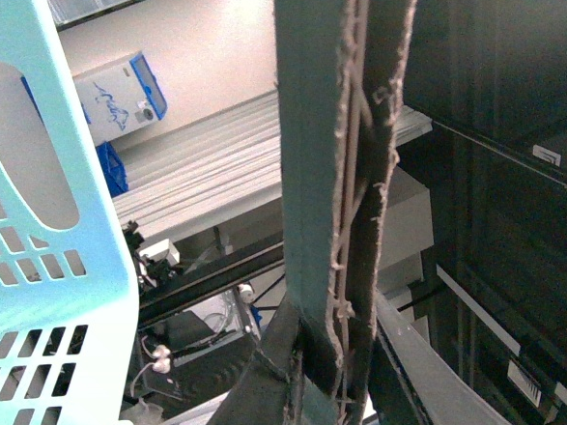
### In the actual world, the surface at (339,382) is how far from the surface at (38,337)? Roughly is fine. Don't use digits.
Twenty-seven centimetres

### In this picture, how far from the camera is the surface at (81,170)? Roughly is fine. Don't use digits.
Twenty-two centimetres

### Please report the distance between the lens and the surface at (339,382). Roughly is fine. Don't use digits.
Eight centimetres

